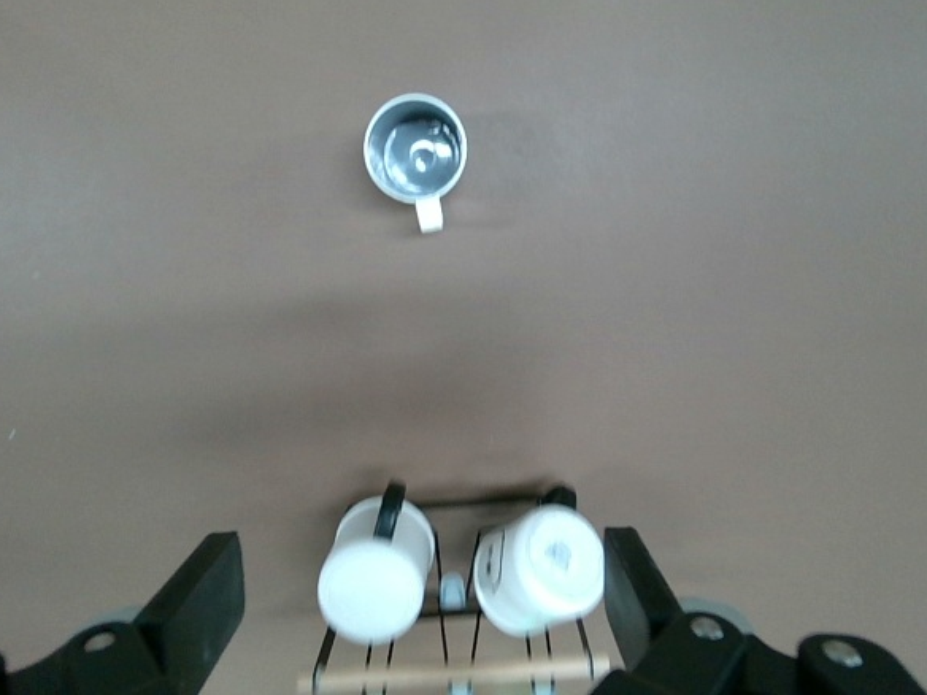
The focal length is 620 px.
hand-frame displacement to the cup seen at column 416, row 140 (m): left 0.028, up 0.172 and forward 0.409
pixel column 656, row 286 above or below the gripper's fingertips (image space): above
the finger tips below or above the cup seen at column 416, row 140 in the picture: below
